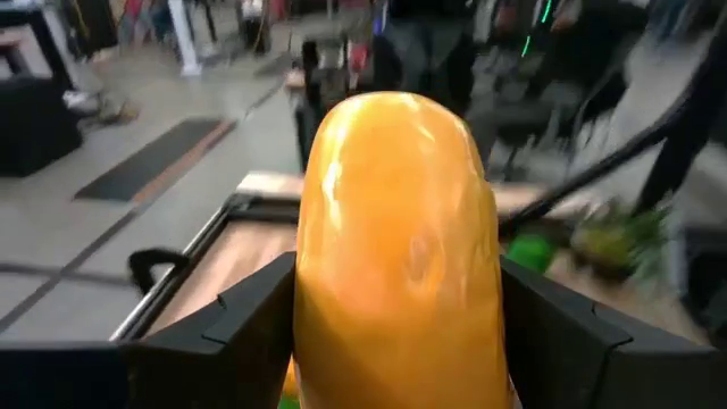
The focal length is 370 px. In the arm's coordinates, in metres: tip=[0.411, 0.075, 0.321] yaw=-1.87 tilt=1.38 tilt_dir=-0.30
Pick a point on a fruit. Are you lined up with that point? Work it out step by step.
Fruit: pixel (397, 250)
Going straight down, the gripper lands at: (399, 271)
Offset right in the picture ≈ -0.002 m
Offset up in the picture ≈ -0.020 m (measured in the arm's xy plane; from this camera angle, the point appears above the landing spot)
Picture right, in the arm's axes = (cos(yaw), sin(yaw)) = (cos(-1.87), sin(-1.87)) = (-0.295, -0.956)
Picture up, in the arm's axes = (-sin(yaw), cos(yaw)) = (0.956, -0.295)
Move = offset right * picture right + offset up * picture up = -0.002 * (-0.295, -0.956) + (-0.020) * (0.956, -0.295) = (-0.019, 0.008) m
Target = tip + move = (0.411, 0.075) + (-0.019, 0.008) = (0.392, 0.083) m
Distance to move = sqrt((-0.019)^2 + 0.008^2) = 0.021 m
Lined up (within 0.02 m)? 0.021 >= 0.02, so no
